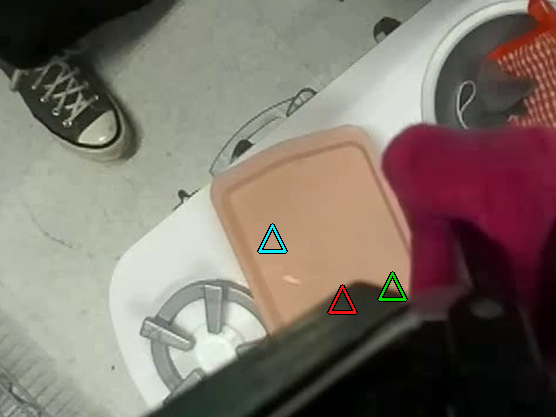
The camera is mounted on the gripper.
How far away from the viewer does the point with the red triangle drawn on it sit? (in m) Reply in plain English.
Somewhere near 0.128 metres.
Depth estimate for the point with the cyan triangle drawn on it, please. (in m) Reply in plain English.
It's 0.741 metres away.
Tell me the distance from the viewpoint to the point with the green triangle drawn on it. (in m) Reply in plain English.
Around 0.722 metres.
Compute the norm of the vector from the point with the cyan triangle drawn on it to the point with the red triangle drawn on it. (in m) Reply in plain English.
The distance is about 0.613 metres.
